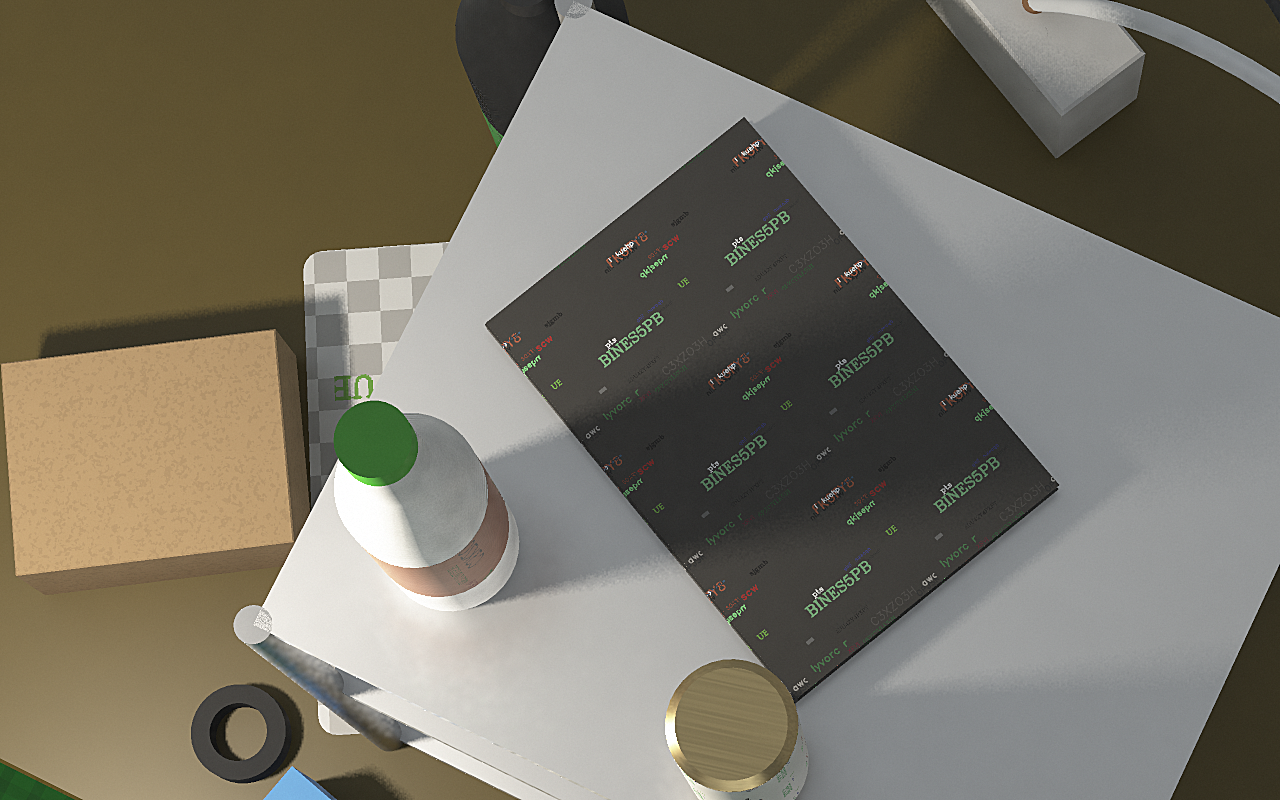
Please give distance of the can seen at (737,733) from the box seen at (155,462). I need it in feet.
2.0 ft.

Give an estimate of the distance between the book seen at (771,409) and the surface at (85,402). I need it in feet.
1.8 ft.

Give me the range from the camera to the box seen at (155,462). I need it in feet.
6.4 ft.

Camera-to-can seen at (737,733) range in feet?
4.6 ft.

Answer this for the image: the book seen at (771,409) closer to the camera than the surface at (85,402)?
Yep.

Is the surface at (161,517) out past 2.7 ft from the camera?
Yep.

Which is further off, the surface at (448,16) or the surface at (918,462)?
The surface at (448,16).

